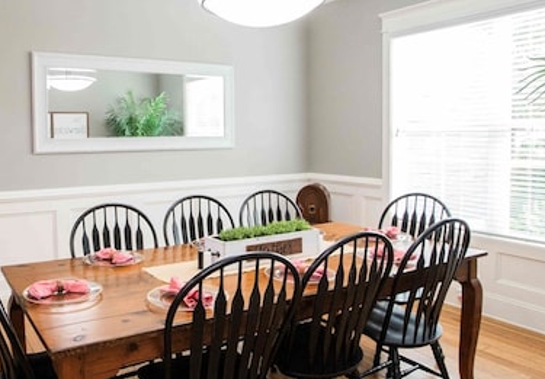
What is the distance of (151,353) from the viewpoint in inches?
70.3

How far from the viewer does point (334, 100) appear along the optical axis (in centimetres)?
495

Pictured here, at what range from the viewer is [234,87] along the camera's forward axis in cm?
472

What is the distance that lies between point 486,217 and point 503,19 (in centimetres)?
144

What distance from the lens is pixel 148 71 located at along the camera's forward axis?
13.5 ft

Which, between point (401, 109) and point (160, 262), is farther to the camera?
point (401, 109)

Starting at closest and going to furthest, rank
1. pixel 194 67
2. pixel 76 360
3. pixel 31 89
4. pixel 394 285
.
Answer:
pixel 76 360, pixel 394 285, pixel 31 89, pixel 194 67

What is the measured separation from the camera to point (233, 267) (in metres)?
2.40

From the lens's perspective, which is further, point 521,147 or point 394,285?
point 521,147

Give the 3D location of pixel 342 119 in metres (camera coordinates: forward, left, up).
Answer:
(4.90, -0.67, 0.69)

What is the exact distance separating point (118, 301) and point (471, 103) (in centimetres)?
306

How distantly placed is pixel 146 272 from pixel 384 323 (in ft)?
3.72

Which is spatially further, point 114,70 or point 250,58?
point 250,58

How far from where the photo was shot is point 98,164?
13.1 ft

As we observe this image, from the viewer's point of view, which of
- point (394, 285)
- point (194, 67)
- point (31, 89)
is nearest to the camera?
point (394, 285)

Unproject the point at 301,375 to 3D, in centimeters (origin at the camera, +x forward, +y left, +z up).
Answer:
(216, -11, -76)

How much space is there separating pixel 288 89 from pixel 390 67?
3.71 ft

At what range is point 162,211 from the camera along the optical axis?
171 inches

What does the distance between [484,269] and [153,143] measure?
279cm

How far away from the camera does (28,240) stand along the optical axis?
147 inches

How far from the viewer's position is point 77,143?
385cm

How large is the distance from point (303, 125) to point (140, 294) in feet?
11.4

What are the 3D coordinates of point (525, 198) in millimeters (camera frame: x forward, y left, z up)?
(3666, -1729, -43)
